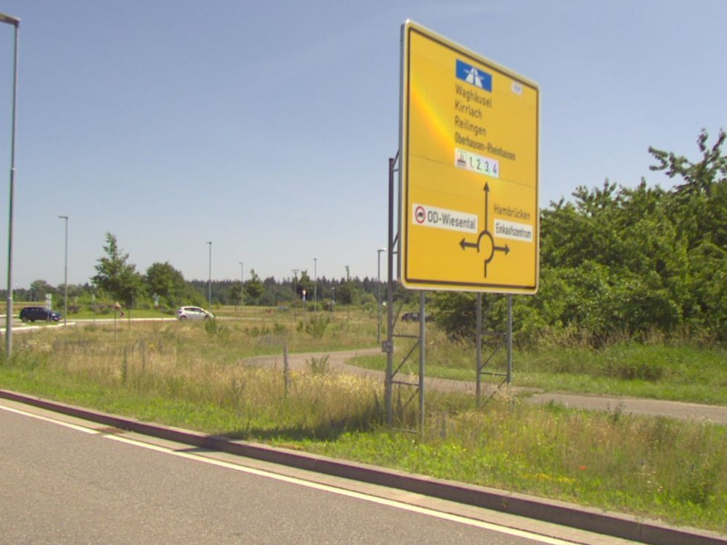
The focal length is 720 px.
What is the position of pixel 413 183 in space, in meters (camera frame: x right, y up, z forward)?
(0.58, 1.01, 8.43)

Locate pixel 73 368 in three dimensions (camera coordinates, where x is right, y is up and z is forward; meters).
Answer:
(-7.04, -2.27, 17.16)

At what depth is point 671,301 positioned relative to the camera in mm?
19569

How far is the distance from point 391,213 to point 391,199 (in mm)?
174

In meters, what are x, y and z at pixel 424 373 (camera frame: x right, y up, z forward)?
(1.66, -2.71, 19.81)

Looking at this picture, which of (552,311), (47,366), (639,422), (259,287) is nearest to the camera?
(639,422)

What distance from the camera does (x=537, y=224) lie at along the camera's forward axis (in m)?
10.4

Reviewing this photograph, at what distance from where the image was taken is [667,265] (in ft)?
70.3

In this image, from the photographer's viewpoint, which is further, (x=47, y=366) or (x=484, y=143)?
(x=47, y=366)

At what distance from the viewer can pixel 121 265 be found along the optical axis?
3665cm

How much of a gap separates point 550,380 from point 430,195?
950 centimetres

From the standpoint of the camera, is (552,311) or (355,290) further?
(355,290)

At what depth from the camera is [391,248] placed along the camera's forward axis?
887 cm

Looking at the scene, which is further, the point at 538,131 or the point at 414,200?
the point at 538,131

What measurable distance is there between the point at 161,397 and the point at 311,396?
2.54 meters

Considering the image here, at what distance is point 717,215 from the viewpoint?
76.6 feet

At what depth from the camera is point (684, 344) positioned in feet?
65.4

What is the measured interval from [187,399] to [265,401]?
4.26ft

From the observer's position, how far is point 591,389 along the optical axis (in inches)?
595

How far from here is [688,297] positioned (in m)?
19.5

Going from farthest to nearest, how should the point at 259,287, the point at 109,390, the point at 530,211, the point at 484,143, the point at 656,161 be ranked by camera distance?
the point at 259,287 > the point at 656,161 > the point at 109,390 > the point at 530,211 > the point at 484,143

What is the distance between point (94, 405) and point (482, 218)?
6390 millimetres

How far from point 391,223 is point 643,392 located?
28.2ft
